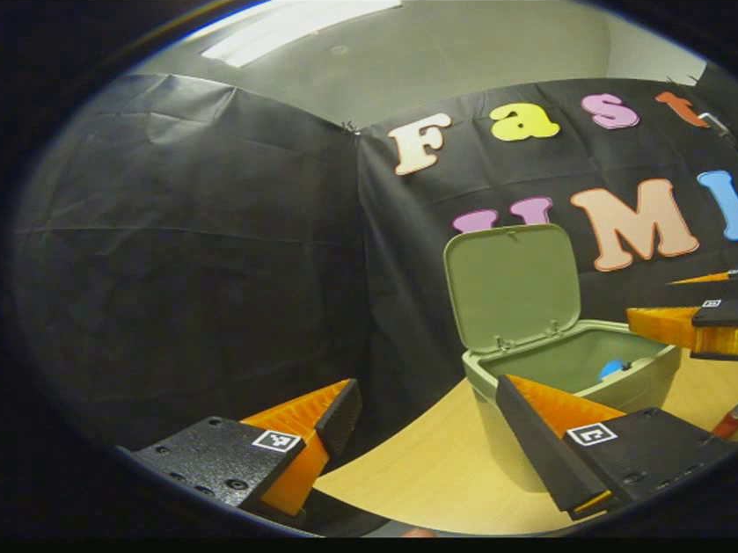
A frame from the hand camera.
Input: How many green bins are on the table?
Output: One
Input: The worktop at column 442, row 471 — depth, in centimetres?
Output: 30.4
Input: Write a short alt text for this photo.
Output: Robot grippers around an open green bin on a table
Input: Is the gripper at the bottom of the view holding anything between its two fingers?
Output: No, nothing is held between them
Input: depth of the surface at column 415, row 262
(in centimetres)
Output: 94.4
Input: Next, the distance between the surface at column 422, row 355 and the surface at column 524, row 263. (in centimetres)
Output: 67.9
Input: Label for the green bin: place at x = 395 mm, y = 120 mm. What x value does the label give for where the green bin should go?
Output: The label gives an x value of 395 mm.
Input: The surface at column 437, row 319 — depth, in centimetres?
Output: 91.4
